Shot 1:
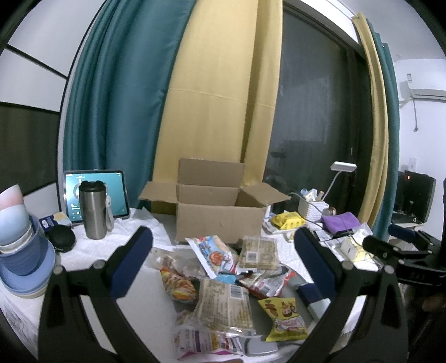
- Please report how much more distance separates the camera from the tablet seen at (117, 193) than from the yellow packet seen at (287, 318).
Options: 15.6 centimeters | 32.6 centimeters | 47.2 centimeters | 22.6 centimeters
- 32.6 centimeters
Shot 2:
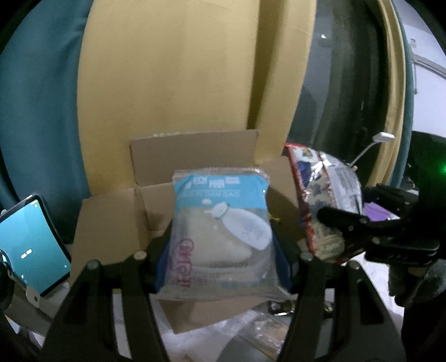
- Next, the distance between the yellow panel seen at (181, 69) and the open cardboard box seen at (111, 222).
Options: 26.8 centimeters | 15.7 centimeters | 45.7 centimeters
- 26.8 centimeters
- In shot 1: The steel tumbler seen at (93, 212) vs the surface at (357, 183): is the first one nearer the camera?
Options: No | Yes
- Yes
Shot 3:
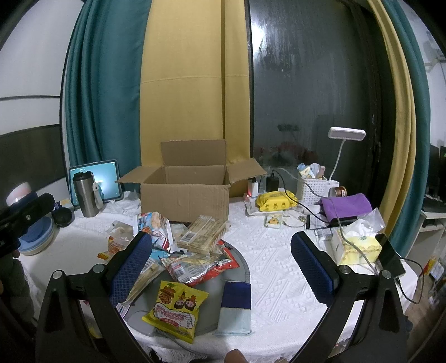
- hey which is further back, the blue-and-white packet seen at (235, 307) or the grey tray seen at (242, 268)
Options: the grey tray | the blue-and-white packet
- the grey tray
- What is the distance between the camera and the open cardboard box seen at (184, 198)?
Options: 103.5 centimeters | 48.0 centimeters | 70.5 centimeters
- 48.0 centimeters
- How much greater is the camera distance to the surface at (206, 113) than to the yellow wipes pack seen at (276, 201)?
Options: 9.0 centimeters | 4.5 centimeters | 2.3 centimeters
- 9.0 centimeters
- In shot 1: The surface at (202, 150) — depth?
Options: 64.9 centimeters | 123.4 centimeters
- 64.9 centimeters
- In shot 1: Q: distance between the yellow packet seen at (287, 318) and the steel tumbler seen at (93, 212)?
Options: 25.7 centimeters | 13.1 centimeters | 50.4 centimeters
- 50.4 centimeters
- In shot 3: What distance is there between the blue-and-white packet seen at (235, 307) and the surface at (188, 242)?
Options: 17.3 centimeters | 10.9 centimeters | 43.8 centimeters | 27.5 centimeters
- 17.3 centimeters
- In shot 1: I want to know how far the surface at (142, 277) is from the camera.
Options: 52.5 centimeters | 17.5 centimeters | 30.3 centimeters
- 30.3 centimeters
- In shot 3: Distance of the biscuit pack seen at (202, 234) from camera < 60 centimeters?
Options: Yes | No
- Yes
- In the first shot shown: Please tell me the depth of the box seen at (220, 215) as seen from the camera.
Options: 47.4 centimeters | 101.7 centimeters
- 47.4 centimeters
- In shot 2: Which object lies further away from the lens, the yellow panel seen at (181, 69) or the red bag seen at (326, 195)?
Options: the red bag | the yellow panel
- the yellow panel
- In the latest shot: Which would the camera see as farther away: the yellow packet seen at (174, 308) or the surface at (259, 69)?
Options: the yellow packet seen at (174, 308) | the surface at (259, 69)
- the surface at (259, 69)
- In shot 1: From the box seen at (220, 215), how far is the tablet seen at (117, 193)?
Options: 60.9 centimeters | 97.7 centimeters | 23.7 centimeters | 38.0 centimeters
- 38.0 centimeters
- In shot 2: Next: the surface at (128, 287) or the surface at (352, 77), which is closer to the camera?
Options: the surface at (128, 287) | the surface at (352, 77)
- the surface at (128, 287)
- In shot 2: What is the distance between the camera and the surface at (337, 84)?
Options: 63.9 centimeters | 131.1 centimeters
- 63.9 centimeters
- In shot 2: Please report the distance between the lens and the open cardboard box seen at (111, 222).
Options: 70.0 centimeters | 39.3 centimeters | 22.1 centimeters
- 22.1 centimeters
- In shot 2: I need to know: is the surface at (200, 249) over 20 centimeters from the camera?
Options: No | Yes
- No
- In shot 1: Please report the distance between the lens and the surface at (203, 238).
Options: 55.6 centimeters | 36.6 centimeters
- 36.6 centimeters
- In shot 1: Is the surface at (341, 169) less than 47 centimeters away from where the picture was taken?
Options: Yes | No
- No
